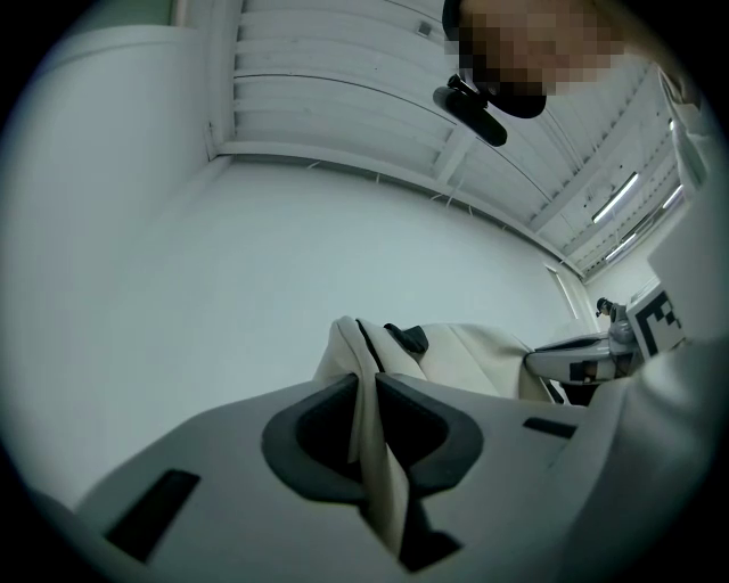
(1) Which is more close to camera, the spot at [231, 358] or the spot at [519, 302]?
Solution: The spot at [231, 358]
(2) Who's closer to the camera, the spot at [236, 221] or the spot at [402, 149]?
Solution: The spot at [236, 221]
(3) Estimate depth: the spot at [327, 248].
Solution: Approx. 0.784 meters
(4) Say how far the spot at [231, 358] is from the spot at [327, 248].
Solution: Approx. 0.589 meters
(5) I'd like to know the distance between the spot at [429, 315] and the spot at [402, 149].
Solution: Approx. 1.346 meters
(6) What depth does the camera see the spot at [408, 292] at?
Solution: Approx. 0.796 meters
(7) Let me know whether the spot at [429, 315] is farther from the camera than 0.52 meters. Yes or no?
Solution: Yes
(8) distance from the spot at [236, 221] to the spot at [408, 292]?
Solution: Approx. 0.923 meters
